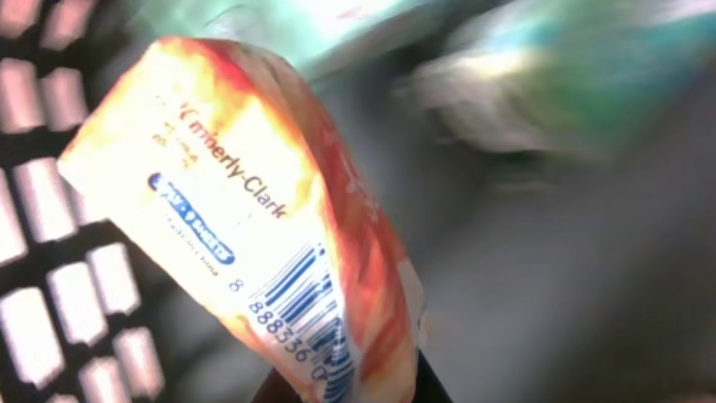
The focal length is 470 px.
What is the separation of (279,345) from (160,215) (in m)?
0.024

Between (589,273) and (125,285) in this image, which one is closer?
(125,285)

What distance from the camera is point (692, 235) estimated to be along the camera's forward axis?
22.6 cm

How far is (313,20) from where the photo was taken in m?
0.147

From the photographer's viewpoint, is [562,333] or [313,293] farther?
[562,333]

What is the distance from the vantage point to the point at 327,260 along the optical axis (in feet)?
0.210

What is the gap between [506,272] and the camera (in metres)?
0.218

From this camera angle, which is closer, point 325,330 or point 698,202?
point 325,330

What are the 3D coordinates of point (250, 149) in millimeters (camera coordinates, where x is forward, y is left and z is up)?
(63, 15, 7)

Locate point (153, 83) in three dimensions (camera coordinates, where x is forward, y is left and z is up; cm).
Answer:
(6.2, 2.8, 1.6)

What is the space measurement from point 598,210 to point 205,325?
18.8 centimetres

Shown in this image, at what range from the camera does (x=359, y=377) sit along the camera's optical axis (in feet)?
0.213

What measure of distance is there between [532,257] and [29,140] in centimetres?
20.5

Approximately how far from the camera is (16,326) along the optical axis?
124 mm

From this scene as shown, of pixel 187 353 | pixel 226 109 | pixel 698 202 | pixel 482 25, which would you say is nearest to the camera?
pixel 226 109

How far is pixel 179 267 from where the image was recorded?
0.064m

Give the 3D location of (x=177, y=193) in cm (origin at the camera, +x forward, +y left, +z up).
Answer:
(6.3, 2.5, 0.1)

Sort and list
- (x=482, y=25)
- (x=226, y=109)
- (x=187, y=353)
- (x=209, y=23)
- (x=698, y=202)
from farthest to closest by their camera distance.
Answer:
1. (x=698, y=202)
2. (x=187, y=353)
3. (x=482, y=25)
4. (x=209, y=23)
5. (x=226, y=109)

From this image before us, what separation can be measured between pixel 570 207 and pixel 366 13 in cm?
13.4

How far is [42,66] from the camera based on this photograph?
14.9cm

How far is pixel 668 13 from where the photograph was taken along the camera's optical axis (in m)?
0.153

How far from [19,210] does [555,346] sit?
0.226 metres

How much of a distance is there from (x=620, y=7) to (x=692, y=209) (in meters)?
0.124
